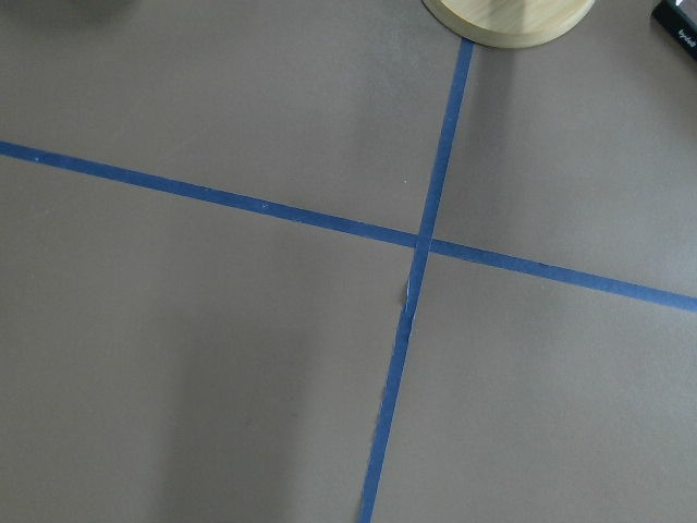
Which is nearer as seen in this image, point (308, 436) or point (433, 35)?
point (308, 436)

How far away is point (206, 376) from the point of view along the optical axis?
1.161ft

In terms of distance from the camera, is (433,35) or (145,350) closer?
(145,350)

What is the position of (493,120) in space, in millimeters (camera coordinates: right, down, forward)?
(107, -104, 375)

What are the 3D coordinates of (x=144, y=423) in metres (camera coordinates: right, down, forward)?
(-0.143, 0.114, 0.350)

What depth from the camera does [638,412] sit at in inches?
14.05

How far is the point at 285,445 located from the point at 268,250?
137 millimetres

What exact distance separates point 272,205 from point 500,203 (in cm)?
16.6

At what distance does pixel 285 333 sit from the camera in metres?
0.357

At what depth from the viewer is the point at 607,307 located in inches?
14.31

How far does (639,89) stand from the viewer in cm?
38.0

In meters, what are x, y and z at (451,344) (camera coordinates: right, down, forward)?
(0.072, 0.061, 0.359)

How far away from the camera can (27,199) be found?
1.192ft

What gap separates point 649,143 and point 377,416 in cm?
28.5

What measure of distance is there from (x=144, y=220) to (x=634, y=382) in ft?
1.214

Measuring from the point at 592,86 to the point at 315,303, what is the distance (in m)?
0.264

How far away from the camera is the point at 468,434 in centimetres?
35.3

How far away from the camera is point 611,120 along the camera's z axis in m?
0.377

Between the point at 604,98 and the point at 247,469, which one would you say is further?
the point at 604,98

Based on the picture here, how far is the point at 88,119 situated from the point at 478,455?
1.217 feet

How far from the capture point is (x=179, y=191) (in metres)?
0.366
